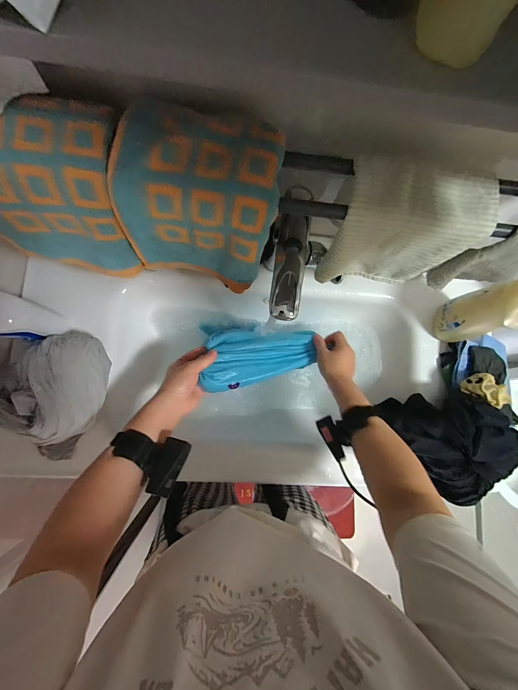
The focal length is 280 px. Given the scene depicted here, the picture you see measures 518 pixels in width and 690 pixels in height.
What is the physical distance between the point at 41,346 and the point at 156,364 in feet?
0.65

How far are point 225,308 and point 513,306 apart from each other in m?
0.49

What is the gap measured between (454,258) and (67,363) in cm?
54.8

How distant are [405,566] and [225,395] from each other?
0.40 metres

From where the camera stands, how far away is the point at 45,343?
41.1cm

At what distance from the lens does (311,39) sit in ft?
0.80

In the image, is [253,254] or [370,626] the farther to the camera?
[253,254]

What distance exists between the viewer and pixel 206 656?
201mm

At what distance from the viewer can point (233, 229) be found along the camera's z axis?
0.29 m

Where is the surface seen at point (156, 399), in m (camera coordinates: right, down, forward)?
(-0.152, 0.081, 0.409)

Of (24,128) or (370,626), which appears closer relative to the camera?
(370,626)

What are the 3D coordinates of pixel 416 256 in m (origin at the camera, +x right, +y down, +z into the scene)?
(0.198, -0.111, 0.349)

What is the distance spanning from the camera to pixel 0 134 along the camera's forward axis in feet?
0.81

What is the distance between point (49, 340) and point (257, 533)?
400 millimetres

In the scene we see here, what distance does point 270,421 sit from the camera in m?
0.60

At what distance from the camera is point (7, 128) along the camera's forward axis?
249 millimetres

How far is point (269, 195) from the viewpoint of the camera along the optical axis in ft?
0.89

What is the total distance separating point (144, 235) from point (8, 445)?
0.44m

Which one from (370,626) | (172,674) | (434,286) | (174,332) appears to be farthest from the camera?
(174,332)

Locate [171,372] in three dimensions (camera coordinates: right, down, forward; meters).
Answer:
(-0.137, 0.043, 0.434)

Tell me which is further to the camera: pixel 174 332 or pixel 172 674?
pixel 174 332

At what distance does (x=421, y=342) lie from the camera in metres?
0.55

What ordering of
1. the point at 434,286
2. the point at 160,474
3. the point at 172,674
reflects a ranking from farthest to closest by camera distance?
the point at 434,286
the point at 160,474
the point at 172,674
